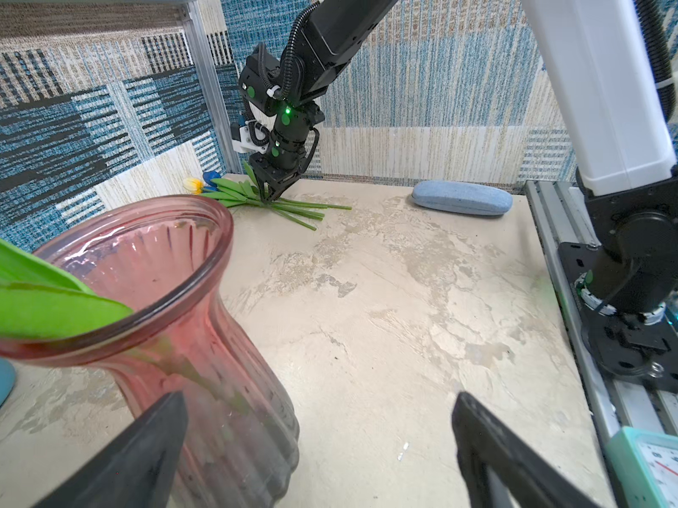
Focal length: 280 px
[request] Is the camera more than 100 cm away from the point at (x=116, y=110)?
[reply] no
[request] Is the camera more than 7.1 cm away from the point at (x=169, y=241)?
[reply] yes
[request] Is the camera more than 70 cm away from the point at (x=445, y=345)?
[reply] no
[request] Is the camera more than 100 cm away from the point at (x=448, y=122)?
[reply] no
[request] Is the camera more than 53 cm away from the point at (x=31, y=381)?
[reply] no
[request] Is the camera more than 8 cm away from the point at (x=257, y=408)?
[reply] yes
